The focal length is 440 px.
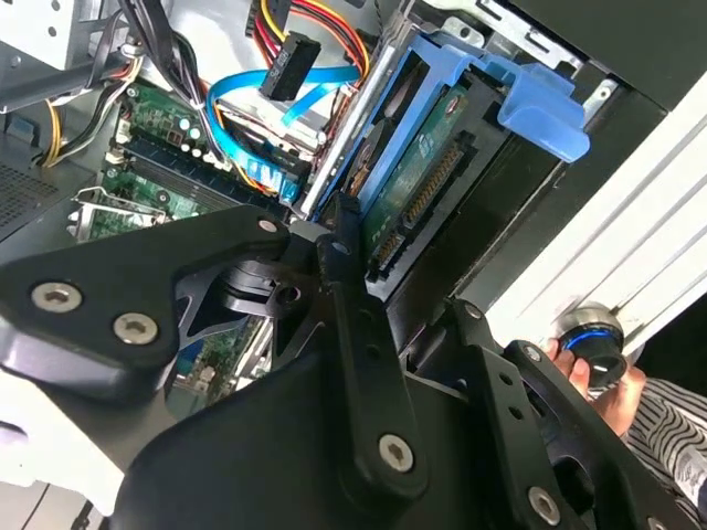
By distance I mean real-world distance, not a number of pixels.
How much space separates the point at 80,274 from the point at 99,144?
0.339 metres

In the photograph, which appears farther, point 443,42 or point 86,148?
point 86,148

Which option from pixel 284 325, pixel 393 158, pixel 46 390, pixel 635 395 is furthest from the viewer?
pixel 635 395

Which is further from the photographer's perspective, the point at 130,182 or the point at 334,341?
the point at 130,182

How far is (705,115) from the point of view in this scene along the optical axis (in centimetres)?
33.3

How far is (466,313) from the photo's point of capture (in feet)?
0.406

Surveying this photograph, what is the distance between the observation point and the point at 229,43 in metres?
0.318

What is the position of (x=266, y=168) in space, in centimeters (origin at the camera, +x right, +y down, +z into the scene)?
(-5.6, -6.3, 29.2)

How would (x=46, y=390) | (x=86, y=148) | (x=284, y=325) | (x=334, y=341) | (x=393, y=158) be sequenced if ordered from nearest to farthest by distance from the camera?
(x=46, y=390)
(x=334, y=341)
(x=284, y=325)
(x=393, y=158)
(x=86, y=148)

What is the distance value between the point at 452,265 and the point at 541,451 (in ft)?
0.193

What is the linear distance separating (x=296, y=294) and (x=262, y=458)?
56mm

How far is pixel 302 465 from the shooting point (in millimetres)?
63

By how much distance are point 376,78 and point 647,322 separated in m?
0.410

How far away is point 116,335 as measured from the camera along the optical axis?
2.52 inches

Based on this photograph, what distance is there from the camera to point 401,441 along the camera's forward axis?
65mm

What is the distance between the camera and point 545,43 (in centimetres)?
15.9

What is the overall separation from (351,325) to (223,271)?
0.038 m

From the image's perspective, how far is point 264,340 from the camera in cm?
35.5

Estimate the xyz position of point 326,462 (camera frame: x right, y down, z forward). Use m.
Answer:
(-0.004, 0.030, 0.065)

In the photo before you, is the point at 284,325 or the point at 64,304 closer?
the point at 64,304

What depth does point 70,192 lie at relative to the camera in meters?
0.335

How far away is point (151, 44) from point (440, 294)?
0.201 m

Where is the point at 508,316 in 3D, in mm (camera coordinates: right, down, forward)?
(160, 54, 445)
